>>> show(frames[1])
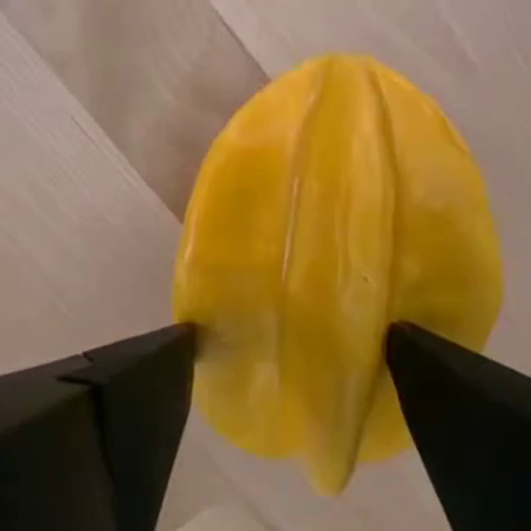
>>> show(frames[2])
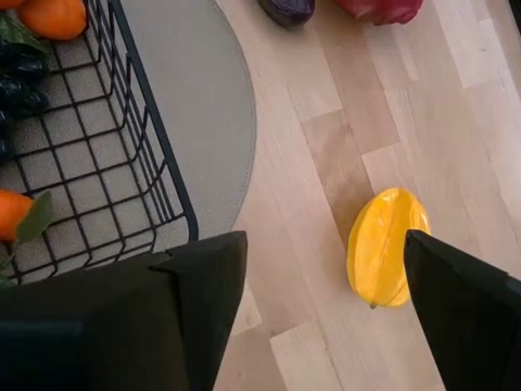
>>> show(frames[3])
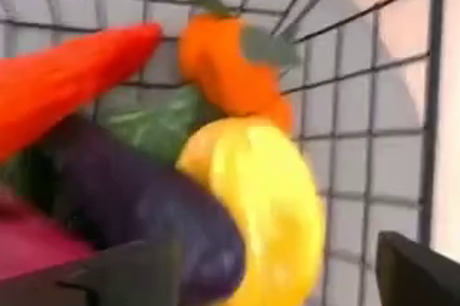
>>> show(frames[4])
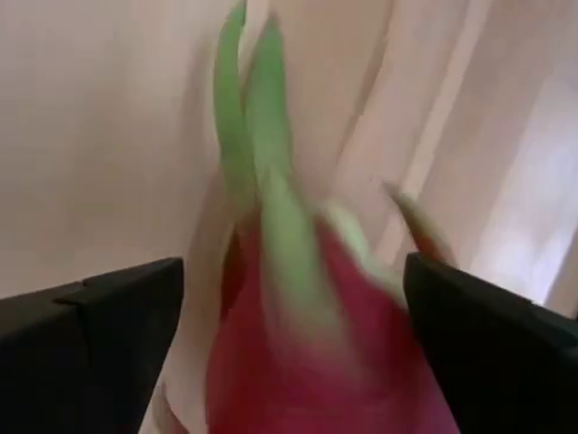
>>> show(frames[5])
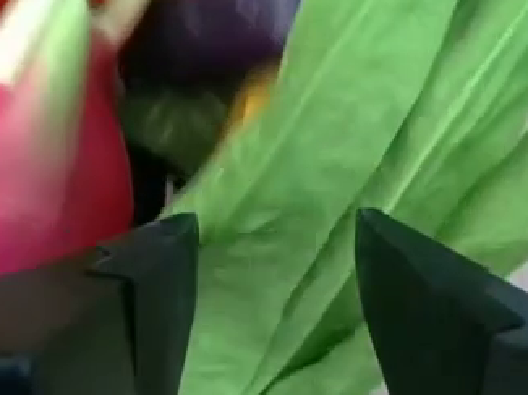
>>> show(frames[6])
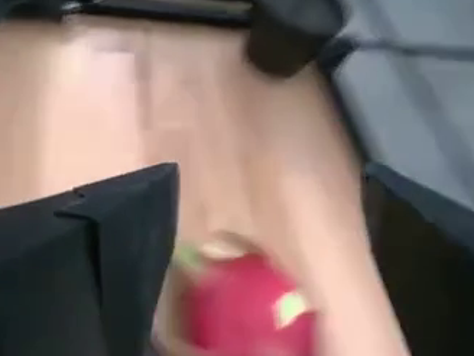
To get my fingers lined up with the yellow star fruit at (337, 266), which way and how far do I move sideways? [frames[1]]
Right by 0.7cm.
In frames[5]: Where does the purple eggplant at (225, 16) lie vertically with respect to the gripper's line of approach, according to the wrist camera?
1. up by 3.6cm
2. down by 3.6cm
1.
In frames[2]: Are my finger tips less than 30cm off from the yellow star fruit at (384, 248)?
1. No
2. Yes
2.
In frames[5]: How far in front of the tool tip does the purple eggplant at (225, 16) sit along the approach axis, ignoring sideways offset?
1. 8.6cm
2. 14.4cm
1.
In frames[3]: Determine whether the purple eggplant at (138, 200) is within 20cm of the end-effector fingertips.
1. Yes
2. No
1.
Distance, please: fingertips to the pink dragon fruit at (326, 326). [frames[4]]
1.7cm.
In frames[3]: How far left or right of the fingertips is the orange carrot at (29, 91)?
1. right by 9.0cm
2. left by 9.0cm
2.
